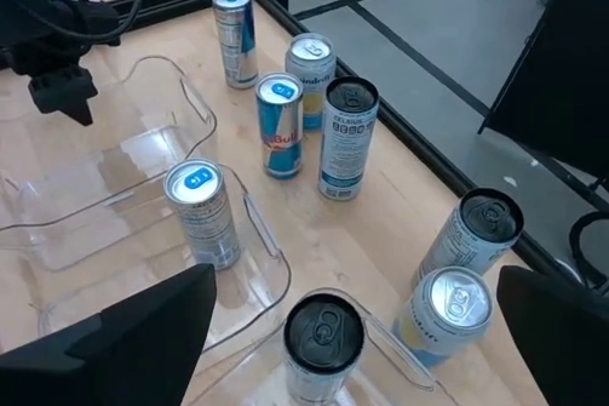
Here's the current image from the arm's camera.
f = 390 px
After a horizontal mirror of the image, is the black-topped soda can located at (481, 232) found to the left or right of the blue aluminium can located at (279, 86)?

left

If the photo were a map with north at the top, would the black-topped soda can located at (481, 232) be south of the blue aluminium can located at (279, 86)?

yes

If the image is read out row by row starting from the top, is the black-topped soda can located at (481, 232) reached before the blue aluminium can located at (279, 86)?

no

Which should a helper touch first if told to work through the objects from right to left in this photo, the blue aluminium can located at (279, 86) or the black-topped soda can located at (481, 232)?

the black-topped soda can

